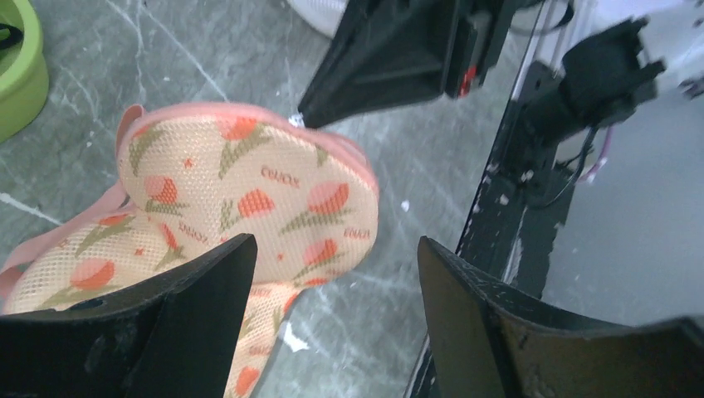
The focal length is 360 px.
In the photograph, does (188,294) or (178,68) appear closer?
(188,294)

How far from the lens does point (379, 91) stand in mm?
197

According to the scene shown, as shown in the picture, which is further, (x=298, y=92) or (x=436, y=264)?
(x=298, y=92)

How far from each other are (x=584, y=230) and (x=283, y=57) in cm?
42.2

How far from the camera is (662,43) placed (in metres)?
0.318

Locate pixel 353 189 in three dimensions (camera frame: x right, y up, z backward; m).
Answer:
(0.001, 0.007, -0.217)

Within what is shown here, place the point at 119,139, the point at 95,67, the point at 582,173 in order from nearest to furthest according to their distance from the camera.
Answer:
the point at 119,139
the point at 95,67
the point at 582,173

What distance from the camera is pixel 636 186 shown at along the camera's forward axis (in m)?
0.496

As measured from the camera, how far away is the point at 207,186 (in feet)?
0.680

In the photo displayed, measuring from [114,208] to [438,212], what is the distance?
31.0 cm

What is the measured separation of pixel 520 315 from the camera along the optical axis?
7.1 cm

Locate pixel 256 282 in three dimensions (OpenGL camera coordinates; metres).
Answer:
(-0.070, -0.060, -0.266)

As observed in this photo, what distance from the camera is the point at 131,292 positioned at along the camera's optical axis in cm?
8.5

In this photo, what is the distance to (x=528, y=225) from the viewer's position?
0.424 m

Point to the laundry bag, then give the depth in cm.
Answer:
(241, 199), 21.2 cm

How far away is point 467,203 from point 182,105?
0.320 m

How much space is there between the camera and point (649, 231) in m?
0.479

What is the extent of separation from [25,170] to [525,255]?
49.5 centimetres
